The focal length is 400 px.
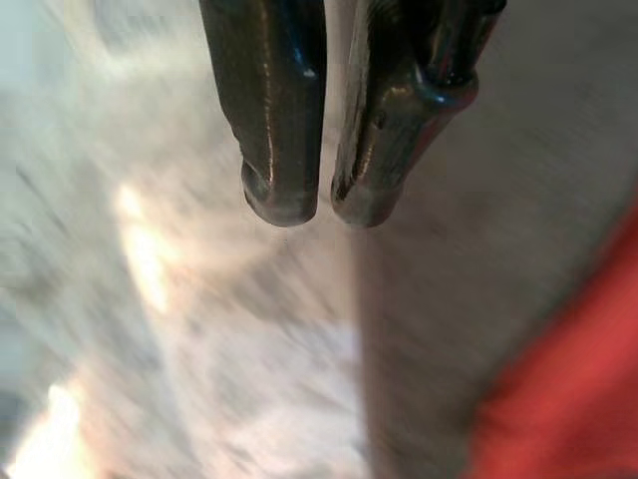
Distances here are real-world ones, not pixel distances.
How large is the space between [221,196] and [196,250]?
5.56 inches

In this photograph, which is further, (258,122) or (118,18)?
(118,18)

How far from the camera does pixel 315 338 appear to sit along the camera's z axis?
1.01 meters

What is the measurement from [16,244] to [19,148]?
0.696 ft

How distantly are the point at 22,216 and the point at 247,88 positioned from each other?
989 millimetres

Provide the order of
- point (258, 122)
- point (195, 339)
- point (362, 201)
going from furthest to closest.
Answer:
point (195, 339), point (362, 201), point (258, 122)

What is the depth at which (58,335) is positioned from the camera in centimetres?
94.9

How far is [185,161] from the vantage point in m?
0.79

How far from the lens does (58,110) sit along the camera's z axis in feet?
2.50

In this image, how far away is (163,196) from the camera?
0.82 metres

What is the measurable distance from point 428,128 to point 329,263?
841 mm

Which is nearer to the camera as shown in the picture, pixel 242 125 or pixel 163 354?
pixel 242 125

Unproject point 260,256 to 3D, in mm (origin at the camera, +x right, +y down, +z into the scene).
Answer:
(-134, 46, 878)

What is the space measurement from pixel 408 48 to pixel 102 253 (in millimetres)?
949

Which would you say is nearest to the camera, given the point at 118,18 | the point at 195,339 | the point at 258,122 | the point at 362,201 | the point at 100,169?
the point at 258,122

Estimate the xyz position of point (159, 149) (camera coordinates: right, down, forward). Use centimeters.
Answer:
(-32.3, -17.3, 78.4)

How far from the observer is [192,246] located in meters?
0.86

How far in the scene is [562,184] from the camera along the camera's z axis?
0.22 m

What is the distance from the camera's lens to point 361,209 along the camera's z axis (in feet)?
0.28

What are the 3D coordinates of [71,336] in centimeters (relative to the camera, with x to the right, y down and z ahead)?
(-60.8, 24.5, 95.3)

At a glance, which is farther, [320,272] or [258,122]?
[320,272]

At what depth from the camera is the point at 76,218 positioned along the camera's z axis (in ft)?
2.73

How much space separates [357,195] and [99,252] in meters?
0.93
